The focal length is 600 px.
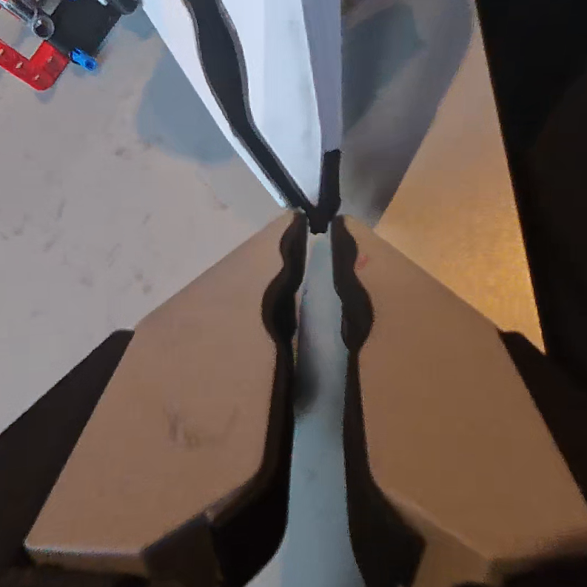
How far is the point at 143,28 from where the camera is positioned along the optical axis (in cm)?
21.2

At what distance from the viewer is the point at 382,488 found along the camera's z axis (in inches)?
2.79

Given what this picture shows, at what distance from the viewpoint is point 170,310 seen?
0.101 meters

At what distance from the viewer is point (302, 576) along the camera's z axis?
0.474 ft

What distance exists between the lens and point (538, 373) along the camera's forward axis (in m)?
0.086

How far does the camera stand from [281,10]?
11.5cm

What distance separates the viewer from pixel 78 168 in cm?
21.0
